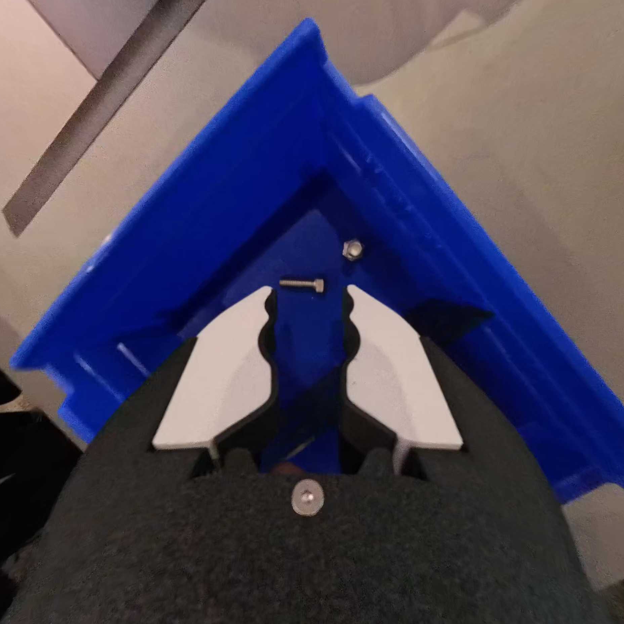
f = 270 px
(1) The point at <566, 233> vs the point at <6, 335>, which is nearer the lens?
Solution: The point at <566, 233>
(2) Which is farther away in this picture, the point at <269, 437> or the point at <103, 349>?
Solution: The point at <103, 349>
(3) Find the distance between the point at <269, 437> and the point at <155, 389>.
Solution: 3 cm
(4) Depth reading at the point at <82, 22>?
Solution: 20 cm
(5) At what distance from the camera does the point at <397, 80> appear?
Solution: 18 cm
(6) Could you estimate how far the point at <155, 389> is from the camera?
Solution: 7 cm
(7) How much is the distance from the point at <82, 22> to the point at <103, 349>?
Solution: 24 cm
